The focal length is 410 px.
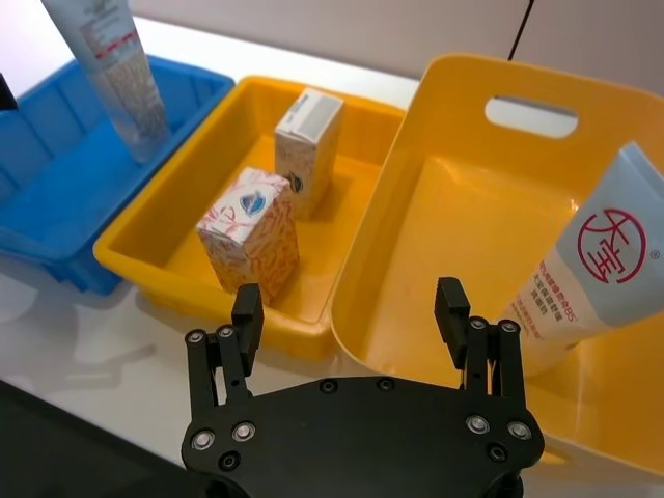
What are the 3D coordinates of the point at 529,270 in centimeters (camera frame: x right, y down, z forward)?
(17.8, 2.1, 37.0)

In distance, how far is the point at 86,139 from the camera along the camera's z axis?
1.481 ft

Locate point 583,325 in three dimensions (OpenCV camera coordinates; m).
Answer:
(0.138, 0.043, 0.224)

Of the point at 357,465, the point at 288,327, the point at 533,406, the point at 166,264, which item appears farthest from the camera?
the point at 166,264

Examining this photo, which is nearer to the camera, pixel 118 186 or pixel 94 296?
pixel 94 296

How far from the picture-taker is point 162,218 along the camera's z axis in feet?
1.100

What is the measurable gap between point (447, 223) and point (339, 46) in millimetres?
305

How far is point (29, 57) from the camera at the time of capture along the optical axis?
541 mm

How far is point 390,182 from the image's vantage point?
31.5cm

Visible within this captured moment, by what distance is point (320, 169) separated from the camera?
35.0cm

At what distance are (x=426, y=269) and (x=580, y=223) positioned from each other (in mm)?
158

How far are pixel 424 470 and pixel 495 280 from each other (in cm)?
29.6

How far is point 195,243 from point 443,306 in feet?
0.873

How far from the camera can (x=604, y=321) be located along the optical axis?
21.3 centimetres

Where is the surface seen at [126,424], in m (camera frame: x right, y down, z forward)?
(-0.148, 0.127, 0.288)

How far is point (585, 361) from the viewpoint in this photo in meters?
0.313

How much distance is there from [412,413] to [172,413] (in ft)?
0.786

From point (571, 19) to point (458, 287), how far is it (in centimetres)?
40.5

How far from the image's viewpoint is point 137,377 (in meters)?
0.306

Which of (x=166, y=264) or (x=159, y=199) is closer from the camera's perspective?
(x=159, y=199)

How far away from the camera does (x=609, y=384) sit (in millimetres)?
286

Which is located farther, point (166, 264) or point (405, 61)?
point (405, 61)

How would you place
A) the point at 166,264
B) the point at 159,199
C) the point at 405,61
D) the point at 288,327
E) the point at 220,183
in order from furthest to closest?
the point at 405,61
the point at 220,183
the point at 166,264
the point at 159,199
the point at 288,327
